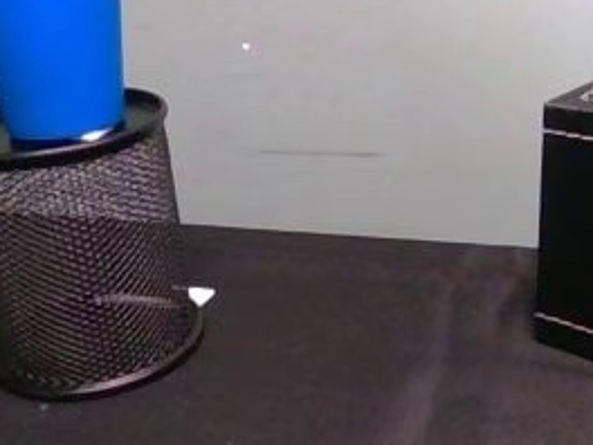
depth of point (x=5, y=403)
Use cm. 33.3 centimetres
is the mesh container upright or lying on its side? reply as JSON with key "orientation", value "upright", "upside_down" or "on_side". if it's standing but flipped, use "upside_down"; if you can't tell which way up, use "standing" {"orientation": "standing"}
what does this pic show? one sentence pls A black mesh container with a blue object at its top stands on a dark cloth-like surface, with part of a black stitched box at the right edge and a pale wall behind.
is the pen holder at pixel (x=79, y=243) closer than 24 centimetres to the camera nope
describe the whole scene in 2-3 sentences A dark, fabric-looking surface runs up to a plain light grey wall that has a few faint marks. On the left is a black wire-mesh container with a smooth blue object at its top, and a small white pointed piece shows beside it near the base. On the right, a black box with light stitching is partly cut off by the frame, and the middle of the surface is clear.
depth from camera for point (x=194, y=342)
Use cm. 35.8 centimetres
